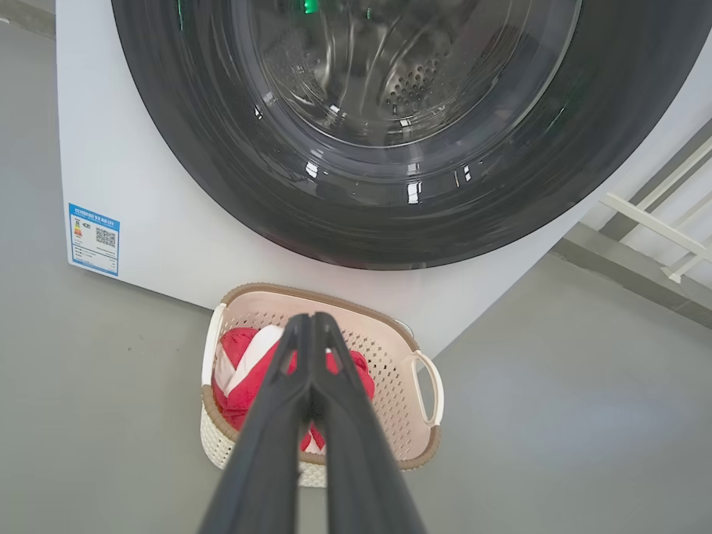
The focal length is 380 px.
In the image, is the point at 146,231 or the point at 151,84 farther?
the point at 146,231

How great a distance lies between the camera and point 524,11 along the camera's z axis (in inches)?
15.23

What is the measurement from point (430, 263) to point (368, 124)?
0.597ft

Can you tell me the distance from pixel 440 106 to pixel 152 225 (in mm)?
385

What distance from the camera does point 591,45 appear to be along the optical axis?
379mm

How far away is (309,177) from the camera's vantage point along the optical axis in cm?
45.2

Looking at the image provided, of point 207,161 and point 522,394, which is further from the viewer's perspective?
point 522,394

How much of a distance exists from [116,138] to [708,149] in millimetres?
1722

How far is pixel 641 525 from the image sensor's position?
789mm

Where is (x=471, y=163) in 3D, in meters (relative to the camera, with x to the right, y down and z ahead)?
(0.135, -0.121, 0.470)

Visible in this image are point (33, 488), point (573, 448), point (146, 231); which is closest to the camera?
point (33, 488)

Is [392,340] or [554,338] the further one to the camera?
[554,338]

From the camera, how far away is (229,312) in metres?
0.47

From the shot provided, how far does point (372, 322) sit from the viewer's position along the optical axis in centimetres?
58.6

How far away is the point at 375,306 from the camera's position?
58.6 cm

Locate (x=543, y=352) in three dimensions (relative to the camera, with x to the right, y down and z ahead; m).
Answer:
(0.496, 0.230, 1.053)

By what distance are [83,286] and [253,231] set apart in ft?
0.86

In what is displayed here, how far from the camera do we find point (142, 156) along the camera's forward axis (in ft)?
1.38

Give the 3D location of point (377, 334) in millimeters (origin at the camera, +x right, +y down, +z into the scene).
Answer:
(33, 106, 596)

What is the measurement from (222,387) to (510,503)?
541 mm

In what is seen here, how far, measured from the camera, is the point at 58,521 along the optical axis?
0.32 metres

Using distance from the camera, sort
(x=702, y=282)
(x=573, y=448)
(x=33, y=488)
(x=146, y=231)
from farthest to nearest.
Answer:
(x=702, y=282)
(x=573, y=448)
(x=146, y=231)
(x=33, y=488)

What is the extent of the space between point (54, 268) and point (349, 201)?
428 mm
